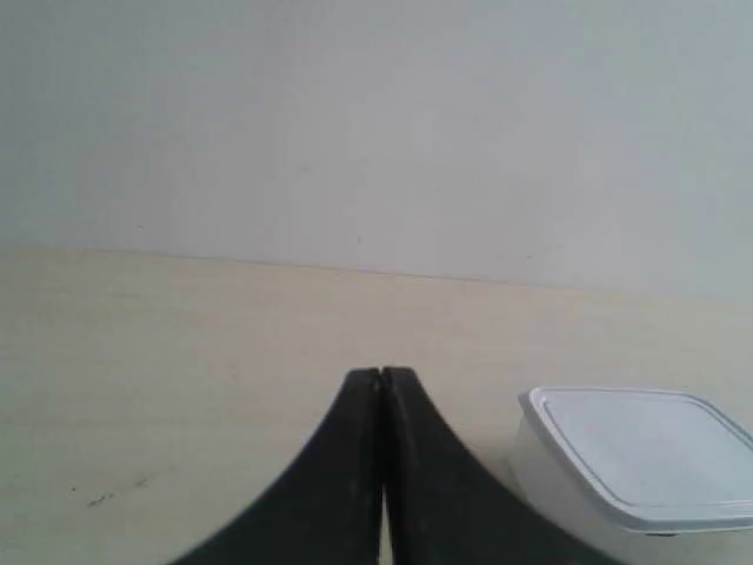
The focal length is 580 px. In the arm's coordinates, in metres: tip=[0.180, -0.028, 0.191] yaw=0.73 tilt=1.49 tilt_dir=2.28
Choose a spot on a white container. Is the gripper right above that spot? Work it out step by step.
White container: pixel (641, 465)
Spot straight below the gripper: below the picture
Gap right in the picture ≈ 0.222 m
Gap up in the picture ≈ 0.197 m
Picture right, in the arm's axes = (cos(yaw), sin(yaw)) = (cos(0.73), sin(0.73)) = (0.745, 0.667)
Picture up, in the arm's axes = (-sin(yaw), cos(yaw)) = (-0.667, 0.745)
Move = gap right * picture right + gap up * picture up = 0.222 * (0.745, 0.667) + 0.197 * (-0.667, 0.745) = (0.034, 0.295) m
Target = tip + move = (0.180, -0.028) + (0.034, 0.295) = (0.214, 0.267) m
Distance to move = sqrt(0.034^2 + 0.295^2) = 0.297 m
Lined up (within 0.02 m)? 0.297 >= 0.02, so no
